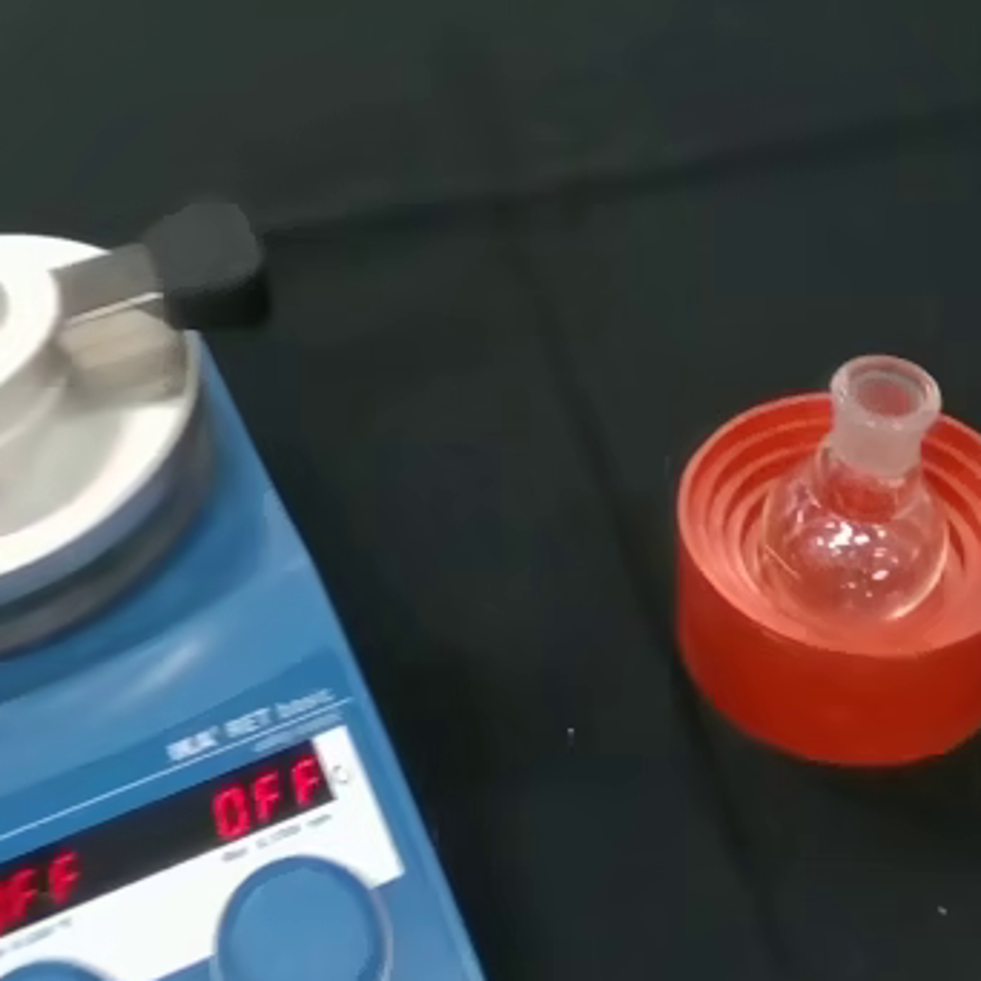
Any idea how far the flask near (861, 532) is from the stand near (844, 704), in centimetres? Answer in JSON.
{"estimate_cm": 4.5}

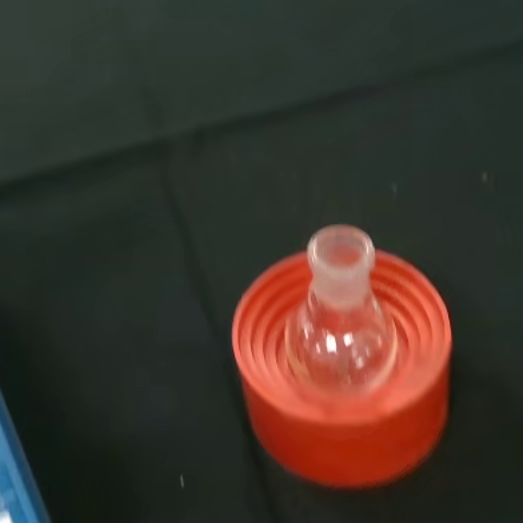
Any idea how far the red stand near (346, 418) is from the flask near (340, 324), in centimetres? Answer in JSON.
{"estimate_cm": 3.8}

